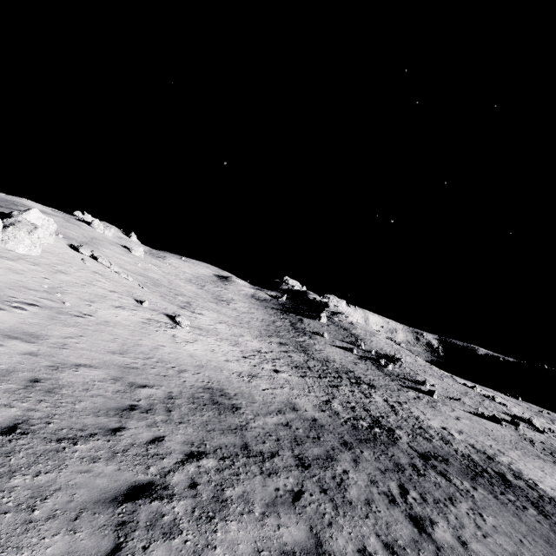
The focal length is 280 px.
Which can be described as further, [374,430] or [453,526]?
[374,430]

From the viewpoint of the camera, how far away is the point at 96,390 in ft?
31.0

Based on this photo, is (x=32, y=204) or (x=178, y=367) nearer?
(x=178, y=367)

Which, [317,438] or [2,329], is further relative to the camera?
[317,438]

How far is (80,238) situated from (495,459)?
195 feet

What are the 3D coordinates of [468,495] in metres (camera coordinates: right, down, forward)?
(8.16, 9.31, 11.89)

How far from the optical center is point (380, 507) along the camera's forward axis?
8.45m

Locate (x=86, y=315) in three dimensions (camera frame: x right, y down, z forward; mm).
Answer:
(-11316, 2232, 16422)

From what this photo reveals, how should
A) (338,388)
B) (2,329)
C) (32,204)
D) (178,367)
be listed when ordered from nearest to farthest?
(2,329), (178,367), (338,388), (32,204)

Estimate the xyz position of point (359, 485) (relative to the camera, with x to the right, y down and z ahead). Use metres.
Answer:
(2.78, 7.10, 9.52)

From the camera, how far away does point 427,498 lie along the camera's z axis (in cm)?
1028

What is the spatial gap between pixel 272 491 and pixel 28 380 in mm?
7721

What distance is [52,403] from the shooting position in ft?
24.9

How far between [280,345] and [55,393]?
109 feet

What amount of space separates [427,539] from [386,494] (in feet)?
6.29

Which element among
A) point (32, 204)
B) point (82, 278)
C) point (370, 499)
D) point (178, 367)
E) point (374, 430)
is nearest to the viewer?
point (370, 499)

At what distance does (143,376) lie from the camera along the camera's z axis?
40.8 feet

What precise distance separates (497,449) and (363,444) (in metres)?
17.2

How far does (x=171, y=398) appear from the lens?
1140cm

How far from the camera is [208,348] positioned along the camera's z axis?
22469mm

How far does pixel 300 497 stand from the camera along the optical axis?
7551 millimetres

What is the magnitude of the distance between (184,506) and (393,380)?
4165cm

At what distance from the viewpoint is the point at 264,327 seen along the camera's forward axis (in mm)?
53781
